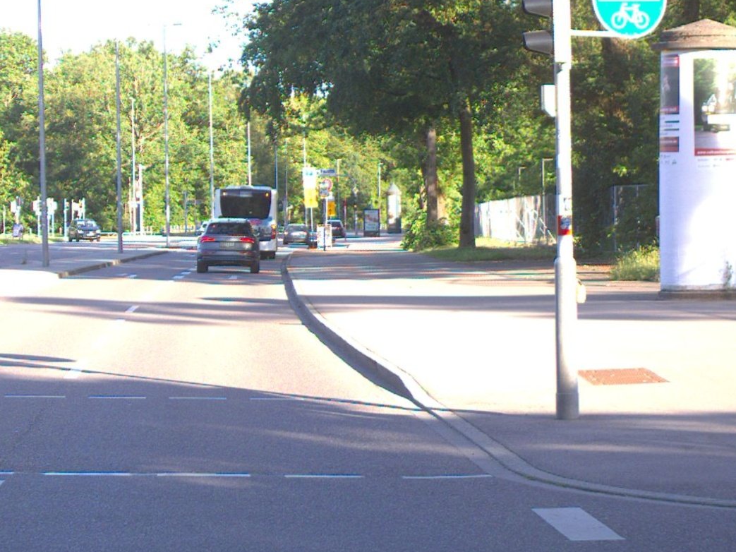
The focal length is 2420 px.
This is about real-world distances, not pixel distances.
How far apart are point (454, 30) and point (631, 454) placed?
58227mm

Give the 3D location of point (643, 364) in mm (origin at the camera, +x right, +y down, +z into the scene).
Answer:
(2591, 829, 22898)

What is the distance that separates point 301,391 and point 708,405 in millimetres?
4343

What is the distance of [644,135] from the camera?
67391mm

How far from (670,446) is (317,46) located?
57.8m

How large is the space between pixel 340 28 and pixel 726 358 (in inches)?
1900

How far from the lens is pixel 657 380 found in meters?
21.4

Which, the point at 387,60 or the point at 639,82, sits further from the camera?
the point at 387,60

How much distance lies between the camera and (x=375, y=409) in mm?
19894

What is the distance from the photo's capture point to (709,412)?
18.2 m

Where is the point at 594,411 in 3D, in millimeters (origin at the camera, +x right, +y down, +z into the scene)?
(1660, 988, 17877)

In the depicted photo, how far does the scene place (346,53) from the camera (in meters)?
71.9

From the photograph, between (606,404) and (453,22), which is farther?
(453,22)

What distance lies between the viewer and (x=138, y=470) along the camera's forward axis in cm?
1458

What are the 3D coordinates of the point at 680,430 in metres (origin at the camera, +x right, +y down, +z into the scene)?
(2.18, 1.07, 17.03)

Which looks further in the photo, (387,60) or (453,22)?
(387,60)

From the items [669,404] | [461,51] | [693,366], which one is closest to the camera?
[669,404]

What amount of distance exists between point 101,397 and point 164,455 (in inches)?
203

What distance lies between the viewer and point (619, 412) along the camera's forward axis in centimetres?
1867

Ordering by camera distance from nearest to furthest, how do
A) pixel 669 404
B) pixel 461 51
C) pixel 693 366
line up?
pixel 669 404 → pixel 693 366 → pixel 461 51

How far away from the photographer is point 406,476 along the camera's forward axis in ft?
47.7

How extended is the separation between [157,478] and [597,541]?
3703 millimetres

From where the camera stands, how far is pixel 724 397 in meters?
19.5
